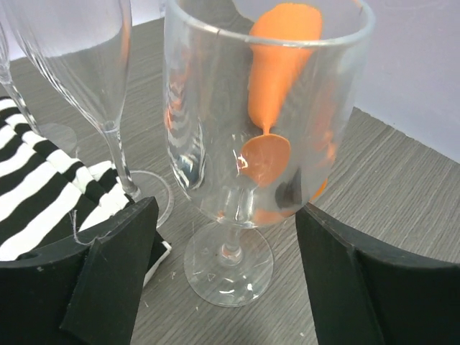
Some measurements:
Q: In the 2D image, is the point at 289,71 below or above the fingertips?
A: above
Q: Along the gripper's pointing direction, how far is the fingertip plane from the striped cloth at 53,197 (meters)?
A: 0.045 meters
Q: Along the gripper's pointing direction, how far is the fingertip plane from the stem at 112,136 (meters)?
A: 0.051 meters
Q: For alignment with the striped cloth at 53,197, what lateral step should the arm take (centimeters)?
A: 13.9 centimeters left
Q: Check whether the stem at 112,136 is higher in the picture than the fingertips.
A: yes
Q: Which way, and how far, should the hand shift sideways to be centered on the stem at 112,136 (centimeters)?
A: 7.3 centimeters left
